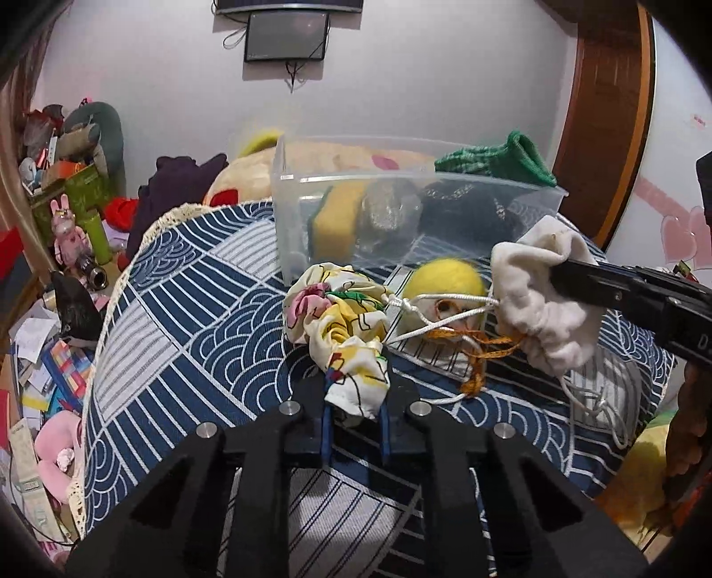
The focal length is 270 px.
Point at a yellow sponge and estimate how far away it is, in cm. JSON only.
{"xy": [332, 227], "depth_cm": 16.8}
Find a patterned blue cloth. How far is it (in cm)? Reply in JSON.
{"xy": [196, 348], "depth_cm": 13.9}
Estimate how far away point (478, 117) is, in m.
1.42
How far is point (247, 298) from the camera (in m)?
0.17
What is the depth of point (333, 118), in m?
1.28
